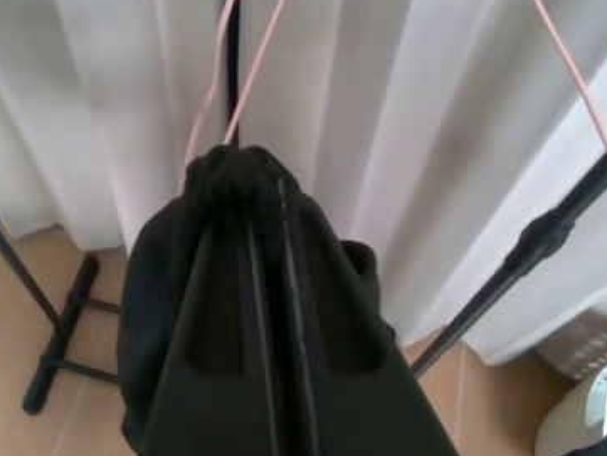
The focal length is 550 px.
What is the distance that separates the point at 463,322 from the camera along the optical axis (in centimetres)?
72.7

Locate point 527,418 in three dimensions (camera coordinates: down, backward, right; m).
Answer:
(0.415, -1.276, 0.481)

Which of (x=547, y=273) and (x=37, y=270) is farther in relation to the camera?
(x=37, y=270)

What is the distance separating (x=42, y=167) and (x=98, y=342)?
468mm

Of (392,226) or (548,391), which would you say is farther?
(548,391)

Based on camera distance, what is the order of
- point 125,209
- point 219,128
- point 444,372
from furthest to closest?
point 444,372, point 125,209, point 219,128

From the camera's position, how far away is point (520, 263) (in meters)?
0.581

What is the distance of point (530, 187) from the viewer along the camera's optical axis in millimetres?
749

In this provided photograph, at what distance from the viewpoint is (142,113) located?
2.734ft

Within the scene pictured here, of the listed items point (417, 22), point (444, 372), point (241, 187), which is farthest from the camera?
point (444, 372)

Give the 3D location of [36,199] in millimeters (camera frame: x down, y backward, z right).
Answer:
(-67, -1223, -627)

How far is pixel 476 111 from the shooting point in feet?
2.405

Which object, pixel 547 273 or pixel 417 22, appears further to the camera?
pixel 547 273

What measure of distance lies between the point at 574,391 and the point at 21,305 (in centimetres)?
122.3

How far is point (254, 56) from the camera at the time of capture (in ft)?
2.056

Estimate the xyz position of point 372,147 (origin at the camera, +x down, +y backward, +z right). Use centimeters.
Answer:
(-10.2, -71.6, 8.5)

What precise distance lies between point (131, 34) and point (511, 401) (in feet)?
3.617

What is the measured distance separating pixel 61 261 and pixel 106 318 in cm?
20.5

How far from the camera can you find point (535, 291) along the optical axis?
104.2 centimetres

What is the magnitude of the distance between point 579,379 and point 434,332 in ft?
1.059

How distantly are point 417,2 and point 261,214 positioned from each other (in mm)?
488

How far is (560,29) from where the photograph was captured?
0.578 meters

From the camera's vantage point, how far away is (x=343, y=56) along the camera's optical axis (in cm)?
67.5
